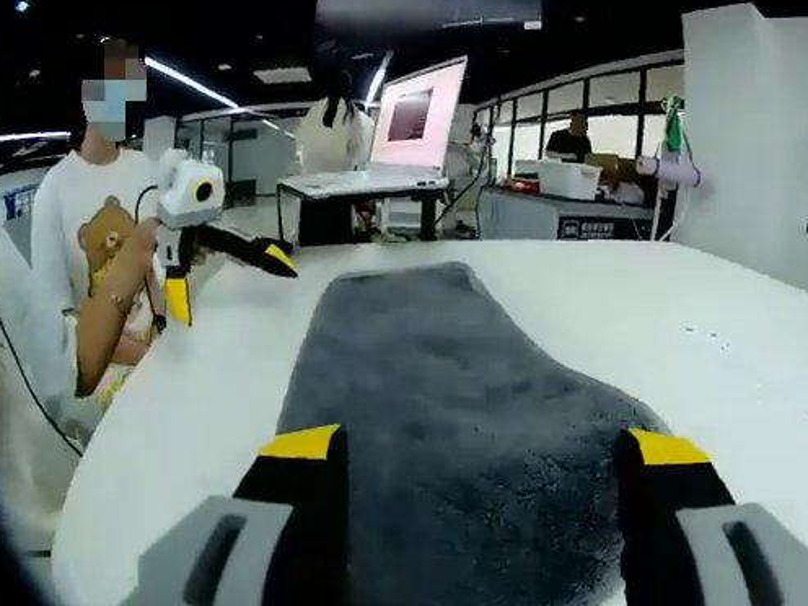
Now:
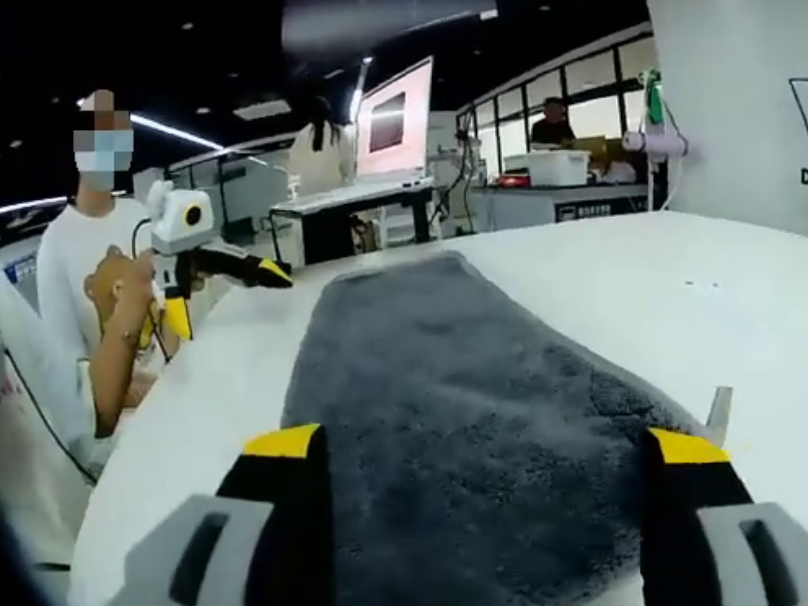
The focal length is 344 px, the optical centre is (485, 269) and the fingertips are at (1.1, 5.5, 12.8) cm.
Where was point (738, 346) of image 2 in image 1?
[729, 402]
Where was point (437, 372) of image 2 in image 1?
[437, 385]
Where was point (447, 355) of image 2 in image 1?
[448, 370]
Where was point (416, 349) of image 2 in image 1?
[418, 360]
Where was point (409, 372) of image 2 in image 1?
[410, 382]
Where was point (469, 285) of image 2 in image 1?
[475, 302]
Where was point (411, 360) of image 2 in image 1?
[412, 371]
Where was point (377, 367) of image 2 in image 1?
[378, 374]
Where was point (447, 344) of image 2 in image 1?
[448, 359]
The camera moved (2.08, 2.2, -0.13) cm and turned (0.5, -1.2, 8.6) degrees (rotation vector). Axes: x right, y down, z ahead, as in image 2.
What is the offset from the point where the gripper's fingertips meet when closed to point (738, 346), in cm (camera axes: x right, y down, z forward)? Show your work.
In image 1: (729, 402)
Lens distortion: too large to triangulate
Depth ≈ 22.7 cm
Right of the camera ≈ 21.4 cm
Down from the camera ≈ 6.4 cm
From the fingertips = (right, down, depth) - fingertips = (21.4, 6.4, 22.7) - (1.1, 5.5, 12.8) = (20.3, 0.9, 9.9) cm
Is that point where the fingertips would close? no
